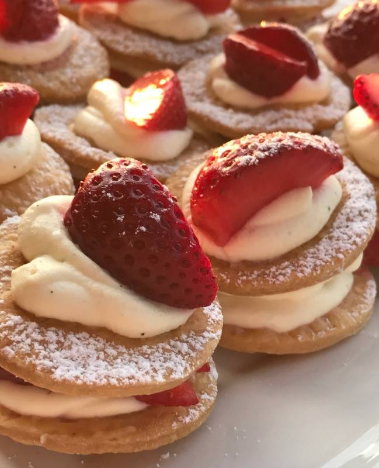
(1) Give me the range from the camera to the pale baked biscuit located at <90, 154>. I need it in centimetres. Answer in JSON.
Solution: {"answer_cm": 30.3}
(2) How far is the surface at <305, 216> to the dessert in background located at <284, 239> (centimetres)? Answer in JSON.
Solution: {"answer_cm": 0.9}
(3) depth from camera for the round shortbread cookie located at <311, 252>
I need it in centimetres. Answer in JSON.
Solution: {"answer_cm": 26.5}
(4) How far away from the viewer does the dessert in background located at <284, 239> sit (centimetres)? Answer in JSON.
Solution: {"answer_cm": 26.3}
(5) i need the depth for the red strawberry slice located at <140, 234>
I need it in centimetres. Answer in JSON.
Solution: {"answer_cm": 22.7}
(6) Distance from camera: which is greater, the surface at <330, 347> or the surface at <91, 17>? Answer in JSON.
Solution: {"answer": "surface at <91, 17>"}
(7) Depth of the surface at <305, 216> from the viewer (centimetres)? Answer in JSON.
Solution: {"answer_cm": 26.6}
